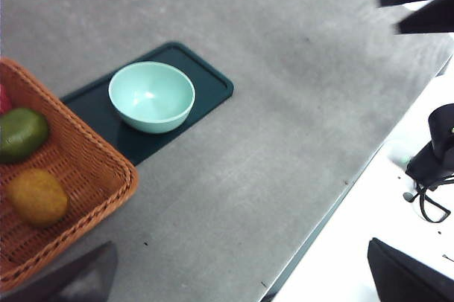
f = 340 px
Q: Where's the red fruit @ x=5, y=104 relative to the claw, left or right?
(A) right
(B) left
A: (B)
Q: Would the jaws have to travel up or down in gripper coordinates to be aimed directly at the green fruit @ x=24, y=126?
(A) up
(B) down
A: (B)
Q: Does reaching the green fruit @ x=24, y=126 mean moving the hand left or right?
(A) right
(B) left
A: (B)
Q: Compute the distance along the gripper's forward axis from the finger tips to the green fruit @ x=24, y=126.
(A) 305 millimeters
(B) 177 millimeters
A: (A)
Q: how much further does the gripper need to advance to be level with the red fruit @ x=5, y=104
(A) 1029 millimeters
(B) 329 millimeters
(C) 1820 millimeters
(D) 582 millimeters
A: (B)
